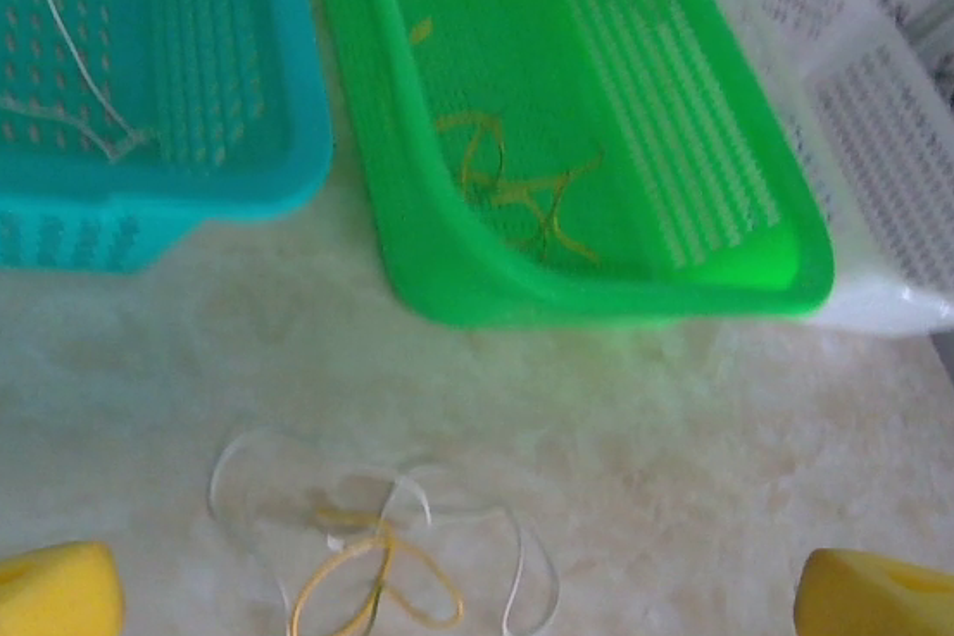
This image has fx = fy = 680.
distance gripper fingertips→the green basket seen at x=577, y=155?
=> 39.2 centimetres
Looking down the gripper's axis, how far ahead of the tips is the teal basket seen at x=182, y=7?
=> 23.7 centimetres
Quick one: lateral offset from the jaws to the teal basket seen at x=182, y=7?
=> left by 11.4 centimetres
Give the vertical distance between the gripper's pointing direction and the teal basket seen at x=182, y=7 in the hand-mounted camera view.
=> up by 7.1 centimetres
